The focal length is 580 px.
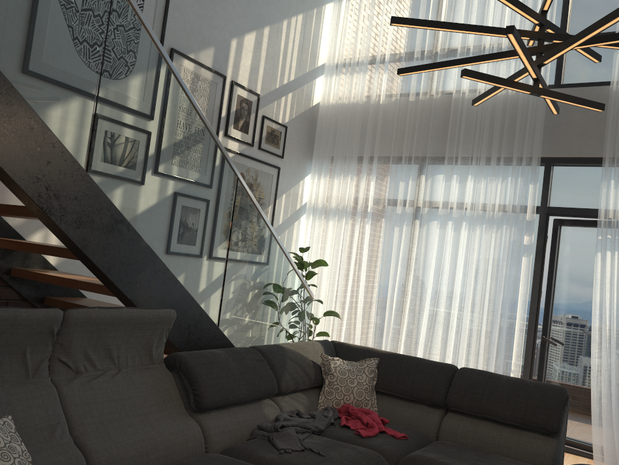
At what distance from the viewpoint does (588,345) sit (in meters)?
5.01

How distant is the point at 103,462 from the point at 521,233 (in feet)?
13.0

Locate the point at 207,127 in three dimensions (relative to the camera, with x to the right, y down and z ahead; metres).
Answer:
(-0.57, -0.59, 3.23)

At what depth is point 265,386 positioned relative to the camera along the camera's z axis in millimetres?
3178

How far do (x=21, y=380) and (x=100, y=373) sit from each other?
0.36m

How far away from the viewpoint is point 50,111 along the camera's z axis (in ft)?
7.96

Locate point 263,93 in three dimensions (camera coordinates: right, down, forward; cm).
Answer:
(-44, -132, 552)

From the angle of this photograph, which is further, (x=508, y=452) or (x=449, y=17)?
(x=449, y=17)

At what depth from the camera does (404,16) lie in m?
5.90

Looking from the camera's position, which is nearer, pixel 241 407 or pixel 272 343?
pixel 241 407

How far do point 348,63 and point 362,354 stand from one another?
3.39 metres

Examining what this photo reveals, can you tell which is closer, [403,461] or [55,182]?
[55,182]

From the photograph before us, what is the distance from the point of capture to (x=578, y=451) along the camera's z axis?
4927 mm

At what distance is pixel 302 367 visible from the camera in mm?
3574

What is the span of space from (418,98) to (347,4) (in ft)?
4.41

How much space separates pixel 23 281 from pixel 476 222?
369cm

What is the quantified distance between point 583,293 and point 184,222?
12.1 feet

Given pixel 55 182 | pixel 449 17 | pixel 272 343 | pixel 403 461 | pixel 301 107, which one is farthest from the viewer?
pixel 301 107

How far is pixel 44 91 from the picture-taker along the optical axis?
2.40 metres

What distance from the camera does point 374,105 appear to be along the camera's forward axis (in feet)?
19.2

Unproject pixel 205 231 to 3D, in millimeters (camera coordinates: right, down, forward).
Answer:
(-590, -6, 3287)

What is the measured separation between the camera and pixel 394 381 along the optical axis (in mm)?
3706

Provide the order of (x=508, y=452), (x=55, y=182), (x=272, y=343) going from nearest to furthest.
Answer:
(x=55, y=182) < (x=508, y=452) < (x=272, y=343)
